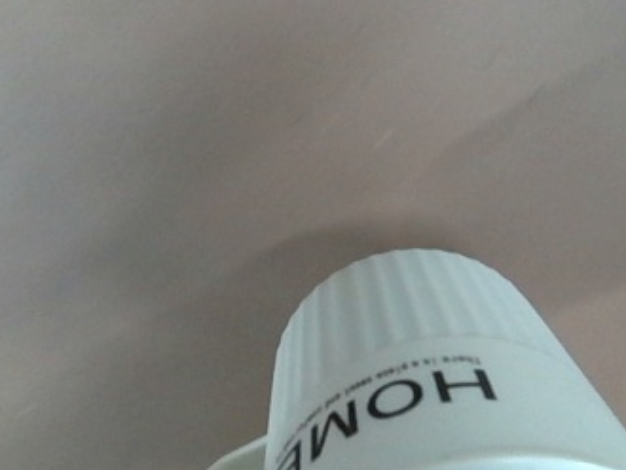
Point 55,201 sits 0.25 m from the camera.
Checking point 266,71 against point 150,336, the farther from the camera turns out to be point 150,336.
From the viewpoint of this photo, point 444,175 is 0.24 m away.
The Euclidean distance from point 55,201 to point 88,317 measures 0.05 m.
Point 44,353 and point 76,180 sit about 0.07 m from each other.
Along the camera's viewing axis, point 44,353 is 0.28 m out.
The estimated depth of point 76,180 from the camera is 0.25 m.
